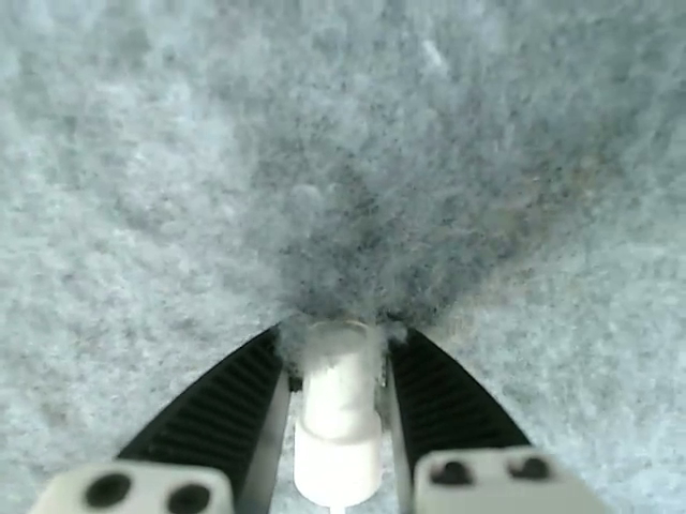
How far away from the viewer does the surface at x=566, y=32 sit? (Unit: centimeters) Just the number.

9.9

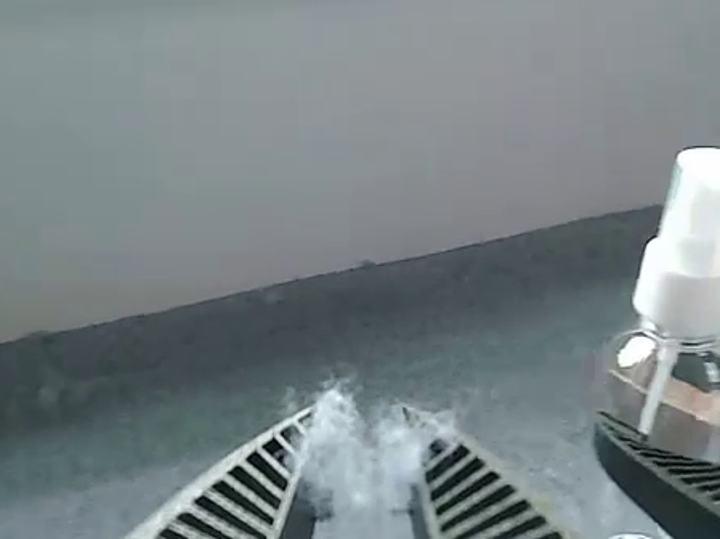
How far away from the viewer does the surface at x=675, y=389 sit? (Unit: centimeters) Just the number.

18.0

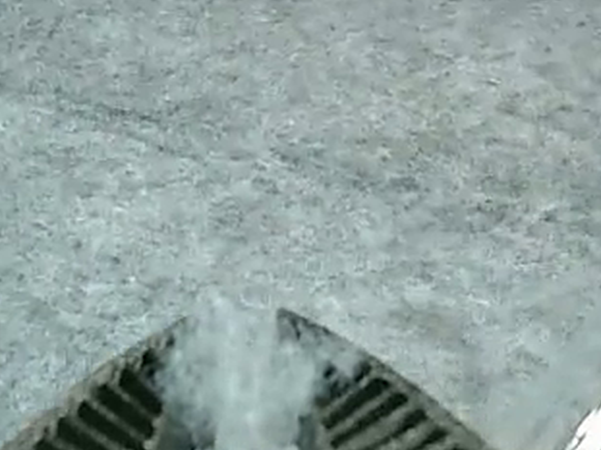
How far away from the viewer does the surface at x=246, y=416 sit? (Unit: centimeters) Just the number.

11.9

